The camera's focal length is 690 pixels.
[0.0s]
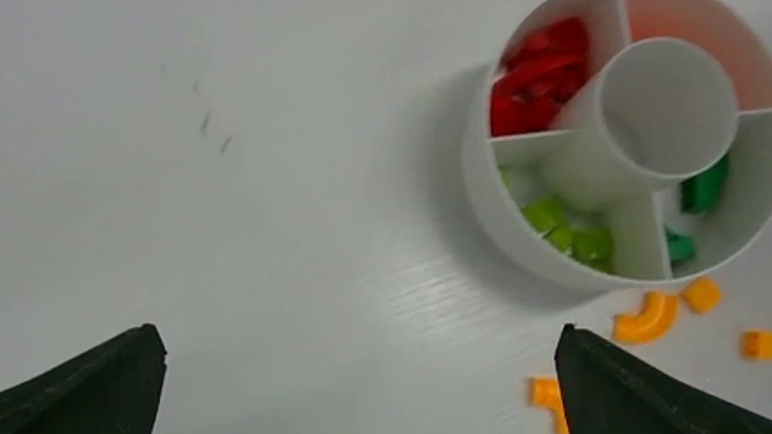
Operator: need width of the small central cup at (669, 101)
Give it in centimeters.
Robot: 9.9 cm.
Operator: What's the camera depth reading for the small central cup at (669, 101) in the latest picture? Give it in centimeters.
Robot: 32.5 cm.
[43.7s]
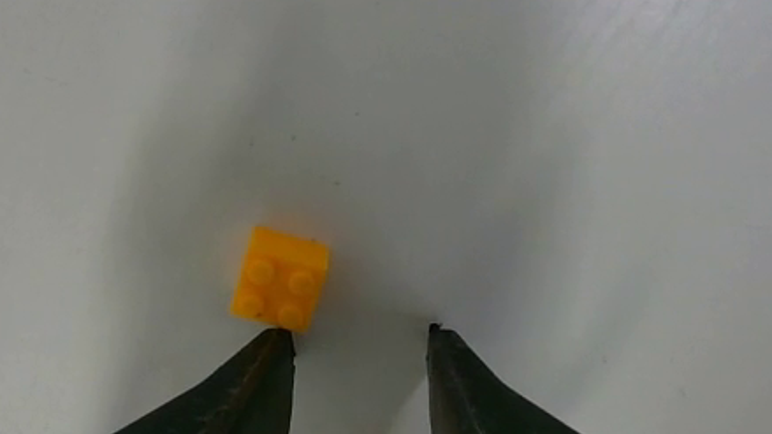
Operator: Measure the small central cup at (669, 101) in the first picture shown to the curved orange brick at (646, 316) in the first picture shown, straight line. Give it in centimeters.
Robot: 13.0 cm.
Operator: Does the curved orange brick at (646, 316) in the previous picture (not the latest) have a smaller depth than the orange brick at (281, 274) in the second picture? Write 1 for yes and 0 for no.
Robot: 0
